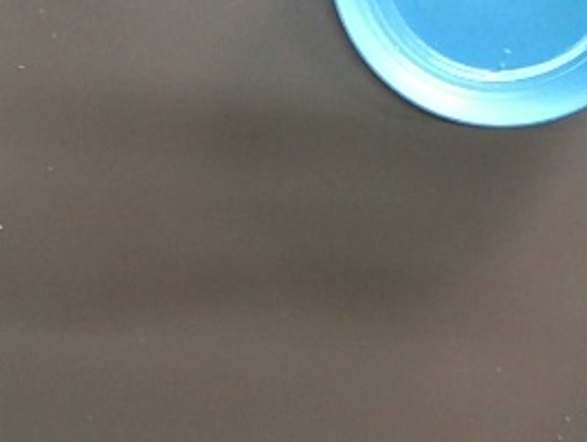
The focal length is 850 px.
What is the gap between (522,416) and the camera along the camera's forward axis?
57.3 cm

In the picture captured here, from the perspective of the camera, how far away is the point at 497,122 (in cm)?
48.0

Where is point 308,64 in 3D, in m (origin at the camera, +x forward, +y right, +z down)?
(0.502, 0.009, -0.092)

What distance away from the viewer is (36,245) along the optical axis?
54.7 cm

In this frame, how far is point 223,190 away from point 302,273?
0.243ft

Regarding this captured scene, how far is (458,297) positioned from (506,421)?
9.9 cm

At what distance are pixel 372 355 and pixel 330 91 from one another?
0.177 metres

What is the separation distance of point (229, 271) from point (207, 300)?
25mm

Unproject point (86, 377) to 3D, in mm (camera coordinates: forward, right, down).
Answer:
(578, -139, 105)

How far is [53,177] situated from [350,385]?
0.235m

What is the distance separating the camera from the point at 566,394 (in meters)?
0.566

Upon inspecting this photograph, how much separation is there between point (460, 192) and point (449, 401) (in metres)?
0.147

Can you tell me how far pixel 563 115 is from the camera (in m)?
0.504

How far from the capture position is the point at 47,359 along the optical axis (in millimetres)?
575

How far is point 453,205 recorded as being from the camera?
0.526 m

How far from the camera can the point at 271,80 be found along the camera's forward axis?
50.6 cm

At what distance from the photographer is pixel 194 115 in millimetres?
515

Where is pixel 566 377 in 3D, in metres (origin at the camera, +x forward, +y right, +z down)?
(0.561, 0.181, 0.104)
